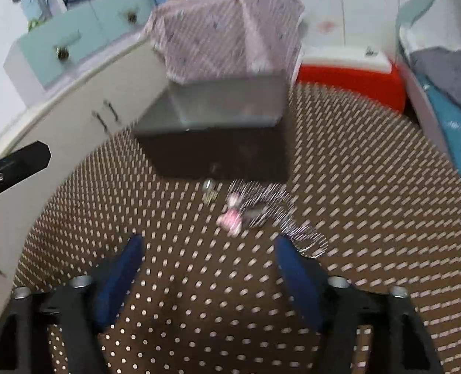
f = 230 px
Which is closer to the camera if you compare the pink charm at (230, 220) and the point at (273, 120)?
The point at (273, 120).
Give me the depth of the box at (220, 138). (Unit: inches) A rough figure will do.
7 inches.
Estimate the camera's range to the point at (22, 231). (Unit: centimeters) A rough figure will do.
51 centimeters.
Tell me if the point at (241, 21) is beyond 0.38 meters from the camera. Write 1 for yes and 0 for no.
1
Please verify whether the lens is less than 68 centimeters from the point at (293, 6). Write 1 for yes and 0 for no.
0
